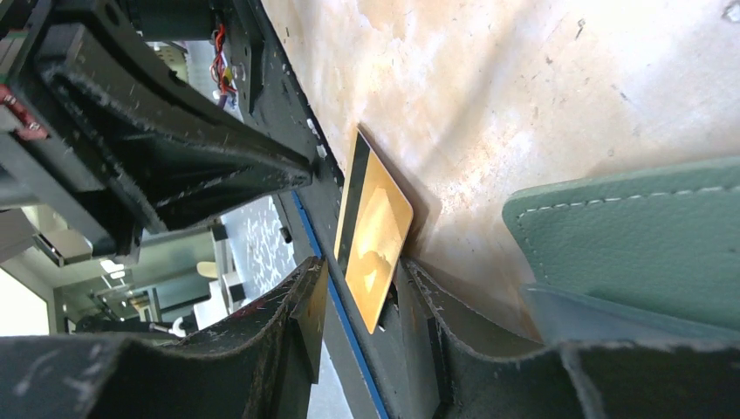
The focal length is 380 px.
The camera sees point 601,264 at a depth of 61 mm.
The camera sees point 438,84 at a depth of 109 mm.
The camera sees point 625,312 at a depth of 60 mm.
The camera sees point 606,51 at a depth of 68 mm.
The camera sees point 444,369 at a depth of 66 mm.
